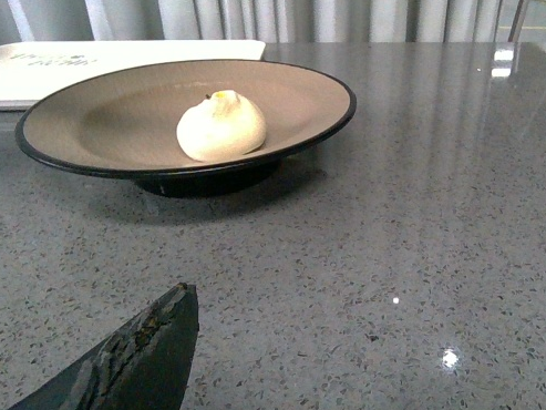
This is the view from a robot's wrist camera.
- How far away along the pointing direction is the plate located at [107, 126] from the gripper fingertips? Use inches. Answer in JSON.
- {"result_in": 9.4}
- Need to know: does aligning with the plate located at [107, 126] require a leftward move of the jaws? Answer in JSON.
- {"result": true}
